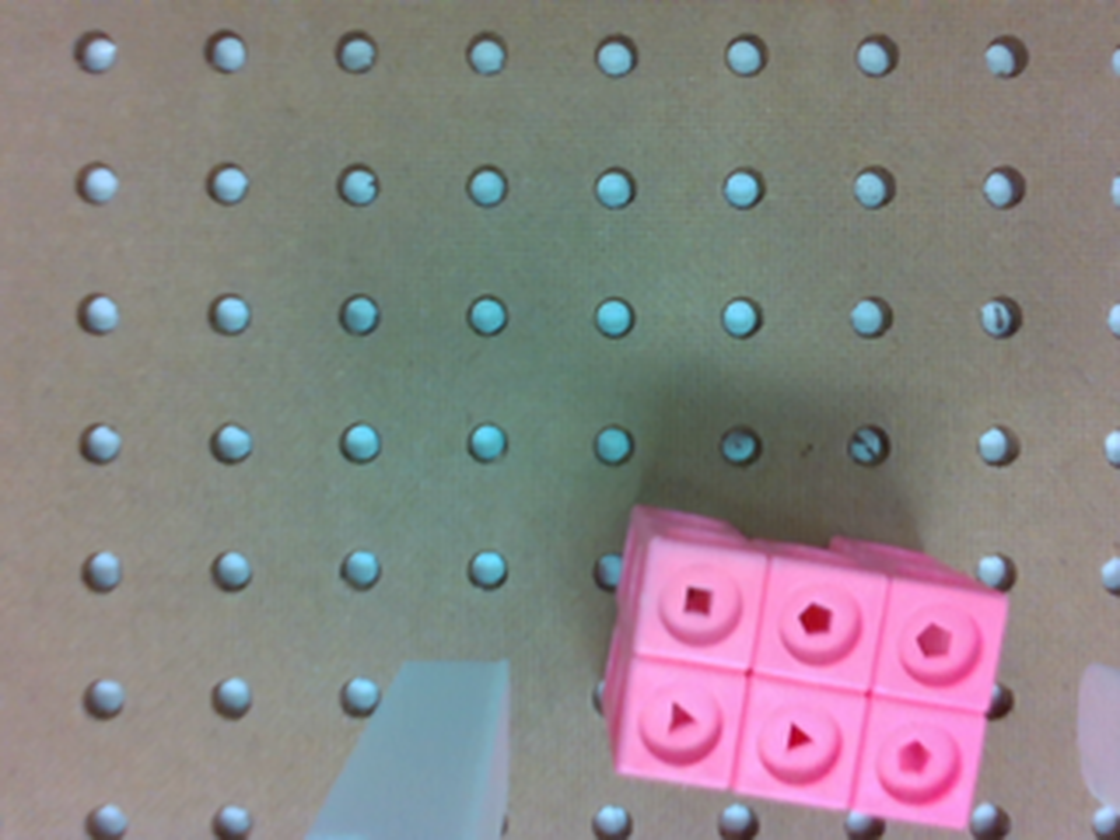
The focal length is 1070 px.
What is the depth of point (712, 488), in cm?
21.4
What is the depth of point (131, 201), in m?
0.211
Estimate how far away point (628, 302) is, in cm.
21.2
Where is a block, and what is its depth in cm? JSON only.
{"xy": [803, 729], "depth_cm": 17.8}
